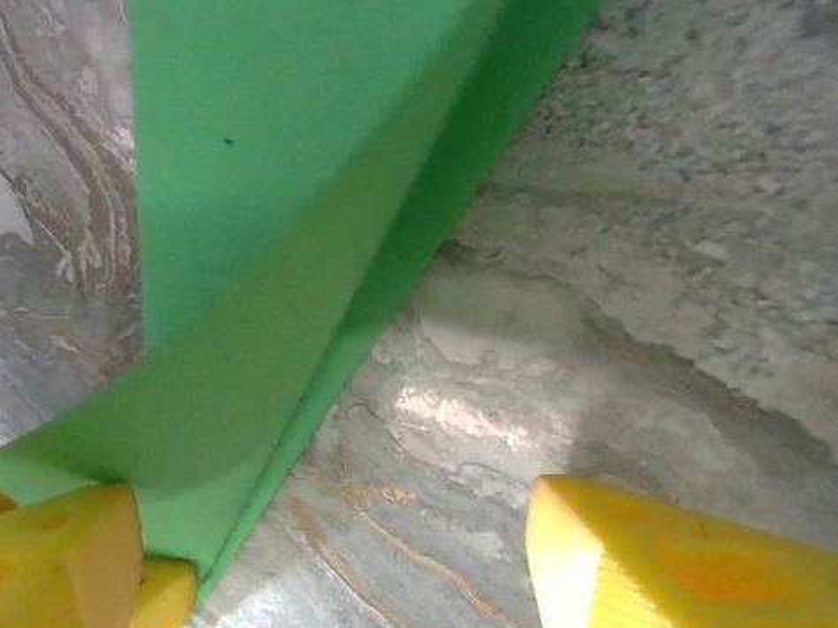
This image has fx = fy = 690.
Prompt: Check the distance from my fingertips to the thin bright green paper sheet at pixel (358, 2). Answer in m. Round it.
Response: about 0.07 m

